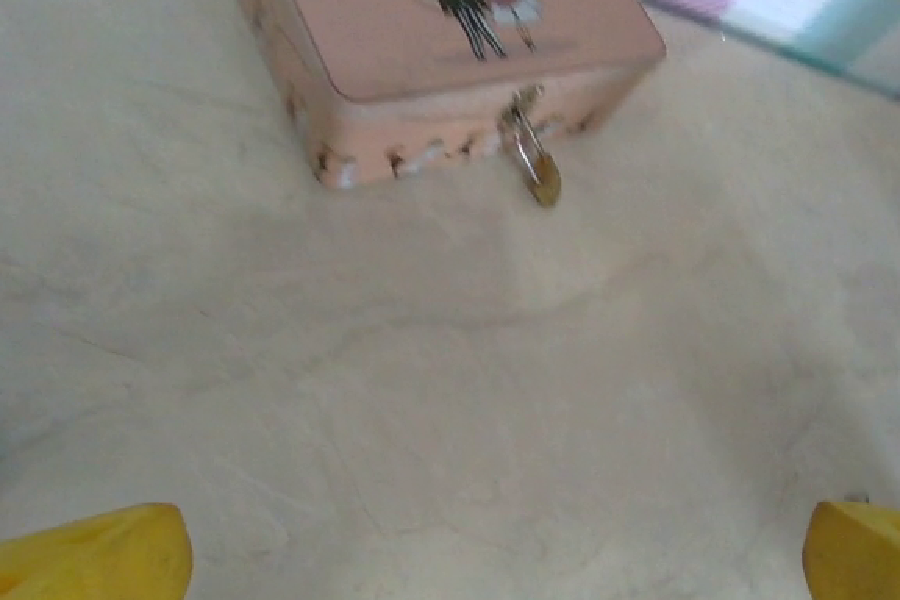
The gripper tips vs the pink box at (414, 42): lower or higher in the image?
lower
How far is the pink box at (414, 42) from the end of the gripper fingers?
about 0.312 meters
